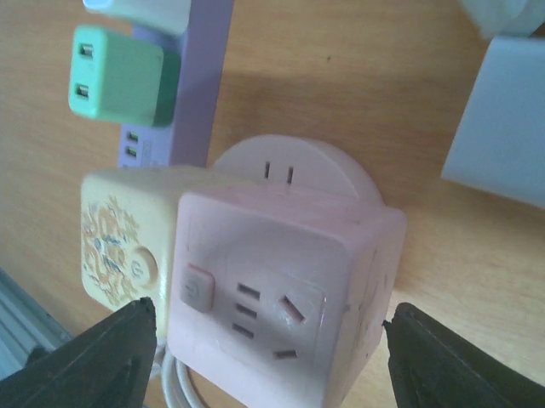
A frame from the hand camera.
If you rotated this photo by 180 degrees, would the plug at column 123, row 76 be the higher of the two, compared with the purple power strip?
no

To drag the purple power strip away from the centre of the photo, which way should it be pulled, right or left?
left

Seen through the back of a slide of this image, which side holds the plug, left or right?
right

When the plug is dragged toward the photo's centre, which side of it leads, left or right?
right

